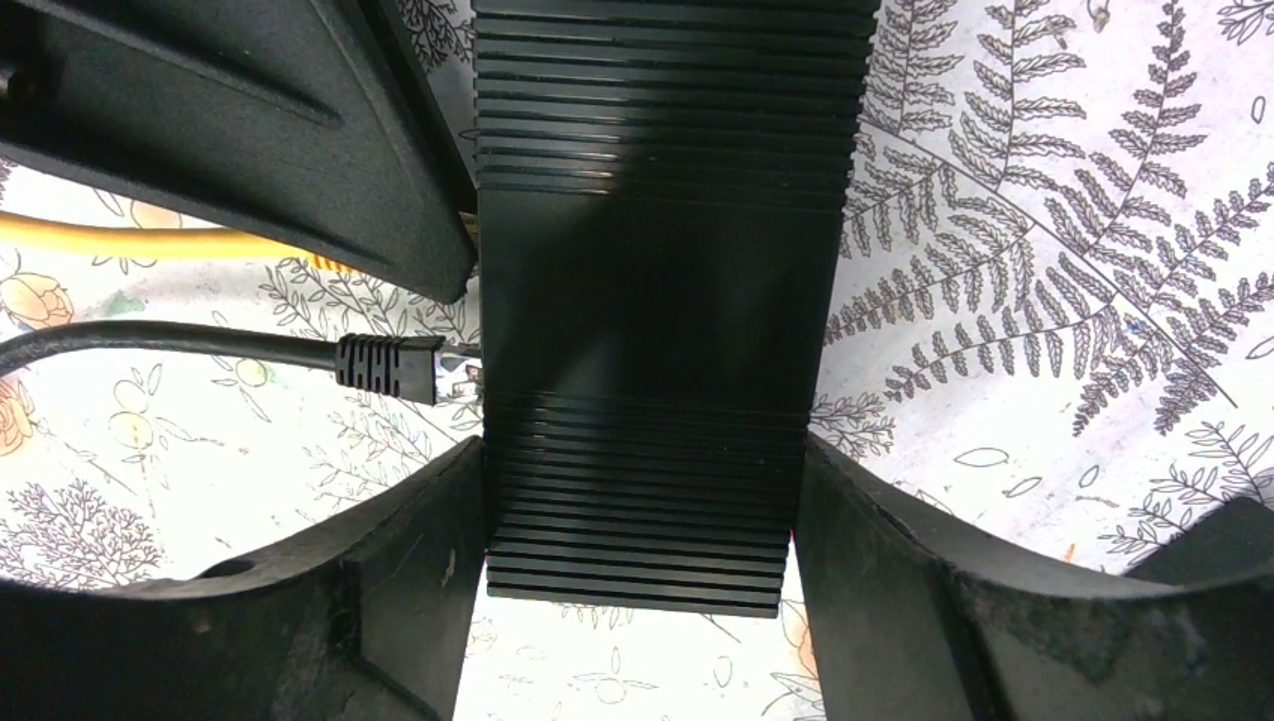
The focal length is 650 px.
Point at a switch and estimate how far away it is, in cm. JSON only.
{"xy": [654, 301], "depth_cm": 12.2}
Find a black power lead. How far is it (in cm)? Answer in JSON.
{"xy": [389, 365], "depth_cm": 13.9}
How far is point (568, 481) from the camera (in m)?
0.134
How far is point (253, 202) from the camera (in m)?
0.114
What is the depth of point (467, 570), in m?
0.122
